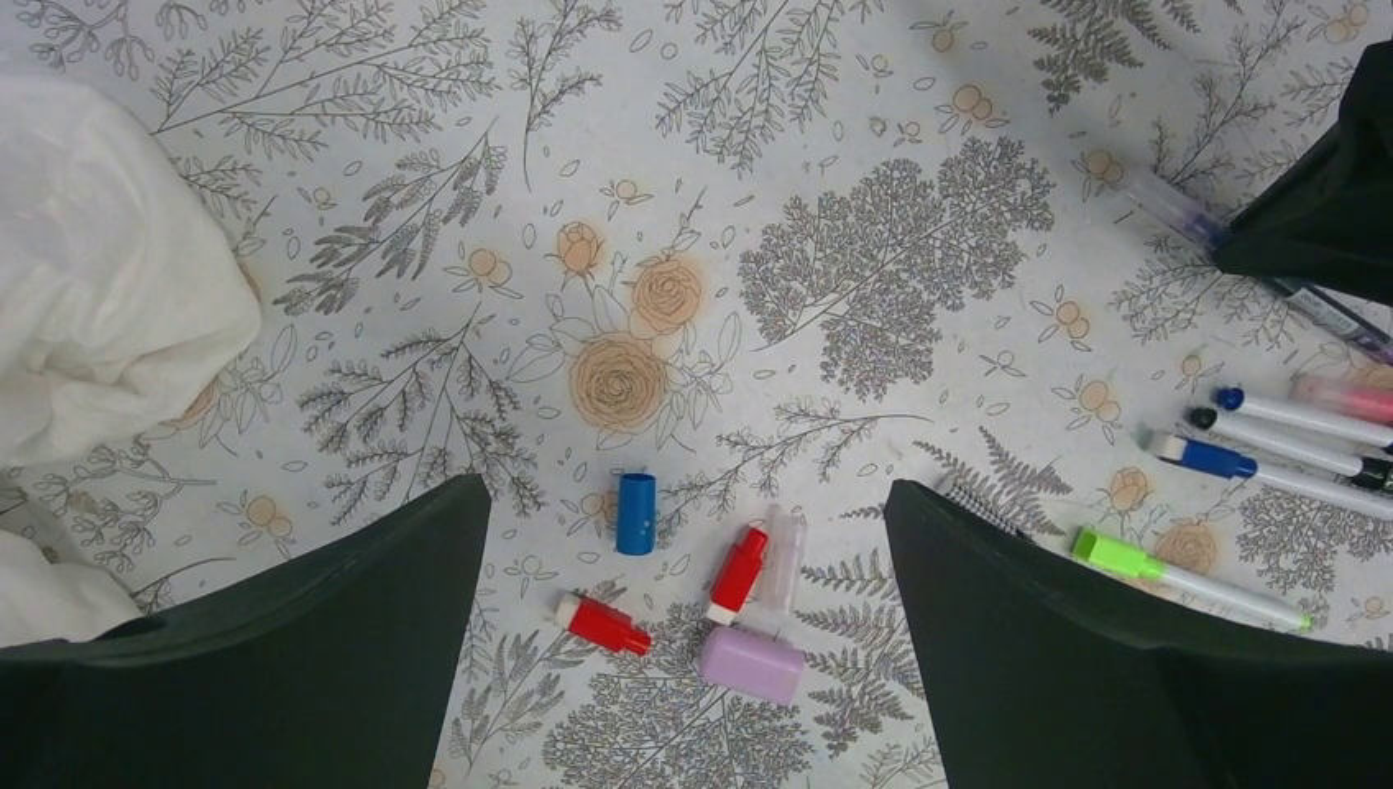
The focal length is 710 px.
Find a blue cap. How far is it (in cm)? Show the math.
Location: (636, 541)
Opposite edges: (635, 474), (635, 554)
Span in the image = 554 − 474 = 80 px
Physical span ≈ 3.2 cm
Depth = focal length × physical span ÷ span in the image = 710 × 3.2 ÷ 80 = 28.4 cm
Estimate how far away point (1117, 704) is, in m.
0.069
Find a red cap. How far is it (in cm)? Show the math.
Location: (587, 617)
Opposite edges: (558, 605), (649, 647)
Span in the image = √((649 − 558)² + (647 − 605)²) = 100 px
Physical span ≈ 4.1 cm
Depth = focal length × physical span ÷ span in the image = 710 × 4.1 ÷ 100 = 29.1 cm
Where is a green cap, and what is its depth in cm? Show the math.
Location: (1099, 546)
Opposite edges: (1077, 541), (1164, 575)
Span in the image = √((1164 − 1077)² + (575 − 541)²) = 93 px
Physical span ≈ 3.9 cm
Depth = focal length × physical span ÷ span in the image = 710 × 3.9 ÷ 93 = 29.8 cm
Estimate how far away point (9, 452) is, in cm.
24.5
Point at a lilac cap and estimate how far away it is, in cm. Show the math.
Location: (746, 664)
Opposite edges: (703, 649), (799, 680)
Span in the image = √((799 − 703)² + (680 − 649)²) = 101 px
Physical span ≈ 4.1 cm
Depth = focal length × physical span ÷ span in the image = 710 × 4.1 ÷ 101 = 28.8 cm
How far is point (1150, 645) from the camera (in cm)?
6.5
